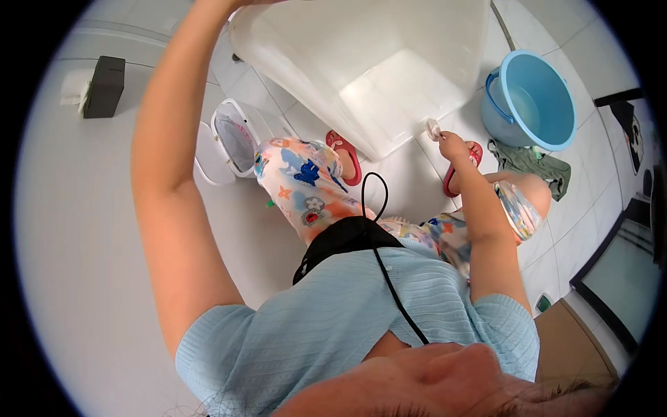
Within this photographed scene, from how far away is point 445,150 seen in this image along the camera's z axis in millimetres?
468

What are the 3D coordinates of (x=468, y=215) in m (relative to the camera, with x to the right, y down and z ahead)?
(0.239, 0.002, 0.357)

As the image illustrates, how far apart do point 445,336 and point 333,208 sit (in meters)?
0.350

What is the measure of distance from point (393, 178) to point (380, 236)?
1.504ft

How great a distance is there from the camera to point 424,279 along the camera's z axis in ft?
0.914

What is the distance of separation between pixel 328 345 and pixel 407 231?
0.310 metres

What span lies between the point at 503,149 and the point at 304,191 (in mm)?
762

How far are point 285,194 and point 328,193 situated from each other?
0.309ft

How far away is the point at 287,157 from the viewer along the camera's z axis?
413 millimetres

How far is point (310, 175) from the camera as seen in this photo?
442 mm

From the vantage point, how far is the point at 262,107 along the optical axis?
80.8 centimetres

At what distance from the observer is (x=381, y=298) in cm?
27.1

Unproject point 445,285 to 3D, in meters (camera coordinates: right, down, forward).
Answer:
(0.139, 0.094, 0.252)

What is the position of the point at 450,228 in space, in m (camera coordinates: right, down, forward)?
(0.252, 0.032, 0.456)

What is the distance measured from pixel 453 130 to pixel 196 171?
2.958 ft

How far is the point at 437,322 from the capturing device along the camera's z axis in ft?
0.717

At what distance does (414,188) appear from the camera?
807mm

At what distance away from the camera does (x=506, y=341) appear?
0.483 feet
